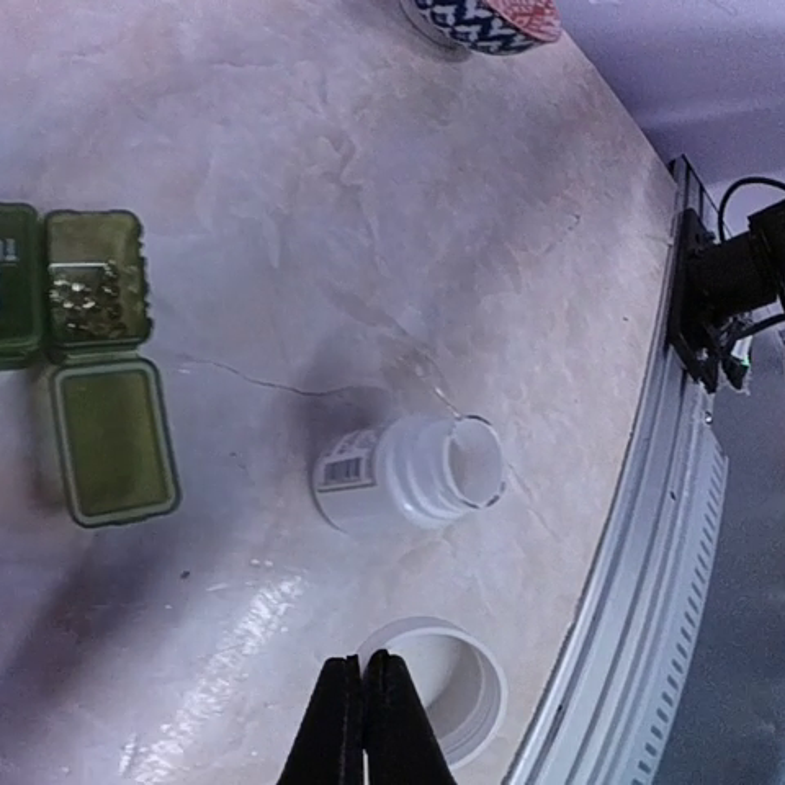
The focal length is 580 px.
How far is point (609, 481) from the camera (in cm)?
28.3
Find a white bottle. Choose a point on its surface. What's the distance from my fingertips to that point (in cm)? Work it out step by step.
Where the fingertips would meet: pixel (362, 679), depth ~ 9.4 cm
White bottle: pixel (424, 470), depth ~ 14.6 cm
Forward = object depth - fingertip depth = 14.6 - 9.4 = 5.2 cm
Right of the fingertips ~ 1.6 cm
Down from the fingertips ~ -3.1 cm
Straight-line distance = sqrt(forward**2 + right**2 + down**2) = sqrt(5.2**2 + 1.6**2 + (-3.1)**2) = 6.3 cm
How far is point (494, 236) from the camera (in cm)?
27.5
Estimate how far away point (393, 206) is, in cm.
23.8
